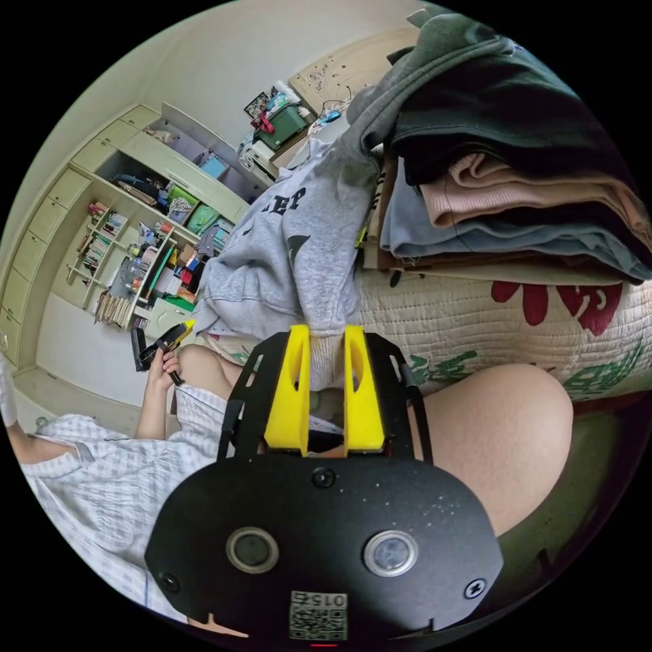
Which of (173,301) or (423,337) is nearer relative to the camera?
(423,337)

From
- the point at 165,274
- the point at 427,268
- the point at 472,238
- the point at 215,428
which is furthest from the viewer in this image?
the point at 165,274

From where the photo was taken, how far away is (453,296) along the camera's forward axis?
0.179m

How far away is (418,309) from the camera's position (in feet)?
0.666

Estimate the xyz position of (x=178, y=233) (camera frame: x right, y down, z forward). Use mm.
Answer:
(-1845, -1215, 1752)

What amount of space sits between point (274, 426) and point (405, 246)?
0.187 meters

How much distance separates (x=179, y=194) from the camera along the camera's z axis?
1.624m

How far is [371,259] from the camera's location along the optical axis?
22.6 centimetres

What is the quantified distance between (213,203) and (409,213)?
298.1 cm

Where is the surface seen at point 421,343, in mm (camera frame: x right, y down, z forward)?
(115, 14, 218)

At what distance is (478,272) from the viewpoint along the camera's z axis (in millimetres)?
155

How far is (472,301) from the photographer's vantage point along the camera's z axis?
169mm

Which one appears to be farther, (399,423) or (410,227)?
(410,227)

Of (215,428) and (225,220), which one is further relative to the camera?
(225,220)

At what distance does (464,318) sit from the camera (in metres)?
0.181

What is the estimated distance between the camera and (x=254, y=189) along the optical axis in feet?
8.363

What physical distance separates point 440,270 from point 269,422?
209 mm

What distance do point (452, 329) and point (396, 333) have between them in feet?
0.224

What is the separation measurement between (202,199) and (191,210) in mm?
219

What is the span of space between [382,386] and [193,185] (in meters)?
3.136

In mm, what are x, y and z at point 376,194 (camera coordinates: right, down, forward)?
(78, -218, 254)

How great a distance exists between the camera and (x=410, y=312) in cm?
20.9

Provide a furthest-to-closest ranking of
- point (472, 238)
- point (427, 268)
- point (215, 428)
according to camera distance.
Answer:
point (215, 428) → point (427, 268) → point (472, 238)
